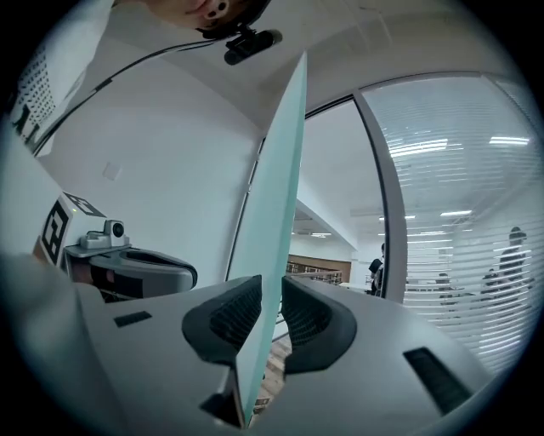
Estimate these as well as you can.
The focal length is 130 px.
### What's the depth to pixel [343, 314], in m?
0.053 m

